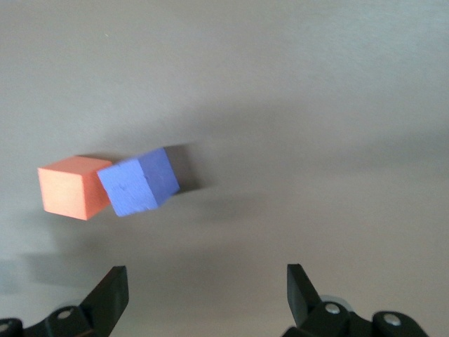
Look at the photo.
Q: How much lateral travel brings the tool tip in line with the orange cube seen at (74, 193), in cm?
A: Left 17.0 cm
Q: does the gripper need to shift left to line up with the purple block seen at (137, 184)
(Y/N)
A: Y
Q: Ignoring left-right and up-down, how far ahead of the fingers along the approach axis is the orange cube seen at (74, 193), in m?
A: 0.163 m
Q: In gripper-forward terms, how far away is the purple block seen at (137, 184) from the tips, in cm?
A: 13.7 cm
